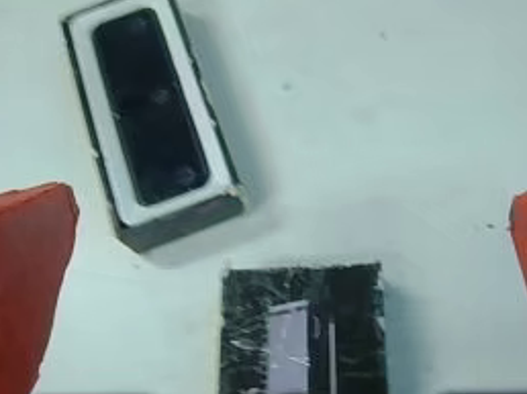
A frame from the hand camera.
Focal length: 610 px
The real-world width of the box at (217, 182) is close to 4.8 cm.
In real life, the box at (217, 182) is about 10.6 cm long.
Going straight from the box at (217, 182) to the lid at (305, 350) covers 7.3 cm.
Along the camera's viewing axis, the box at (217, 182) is 23.5 cm out.
